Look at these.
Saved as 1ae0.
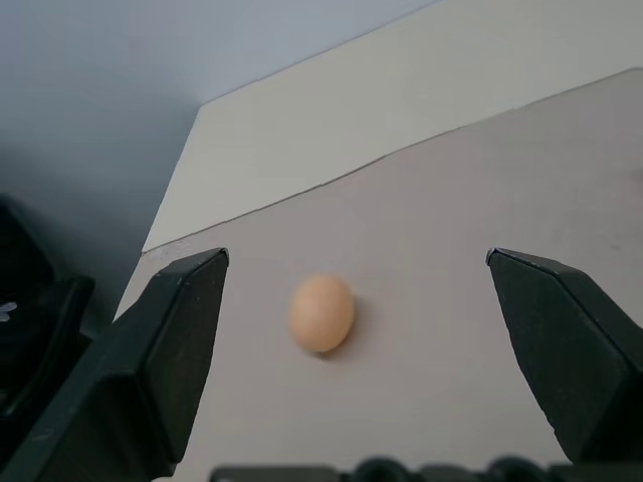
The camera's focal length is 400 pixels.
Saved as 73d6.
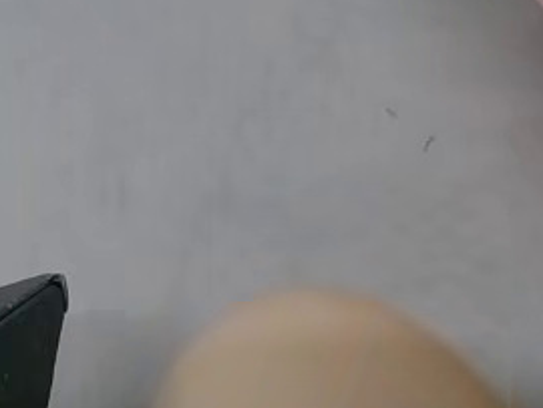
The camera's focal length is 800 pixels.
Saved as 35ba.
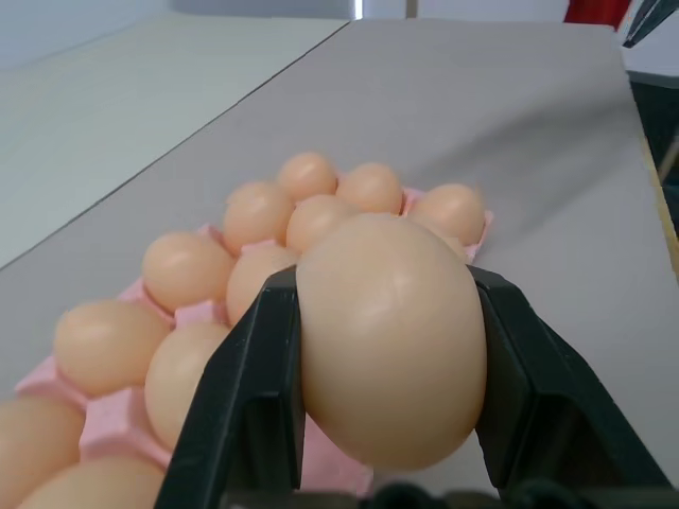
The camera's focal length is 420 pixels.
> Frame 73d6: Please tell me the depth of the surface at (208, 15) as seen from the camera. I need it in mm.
152
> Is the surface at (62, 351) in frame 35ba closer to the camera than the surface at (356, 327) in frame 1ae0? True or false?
True.
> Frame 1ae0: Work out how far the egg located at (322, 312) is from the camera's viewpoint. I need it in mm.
232
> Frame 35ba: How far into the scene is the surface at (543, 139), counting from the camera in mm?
345
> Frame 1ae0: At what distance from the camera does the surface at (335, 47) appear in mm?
674
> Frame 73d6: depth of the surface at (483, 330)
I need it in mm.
105
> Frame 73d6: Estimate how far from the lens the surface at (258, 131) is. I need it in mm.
133
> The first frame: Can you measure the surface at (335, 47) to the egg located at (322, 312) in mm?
581
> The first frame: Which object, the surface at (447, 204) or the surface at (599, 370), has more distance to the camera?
surface at (447, 204)
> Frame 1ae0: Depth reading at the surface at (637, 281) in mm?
201
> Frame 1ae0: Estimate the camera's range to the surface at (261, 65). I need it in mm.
683
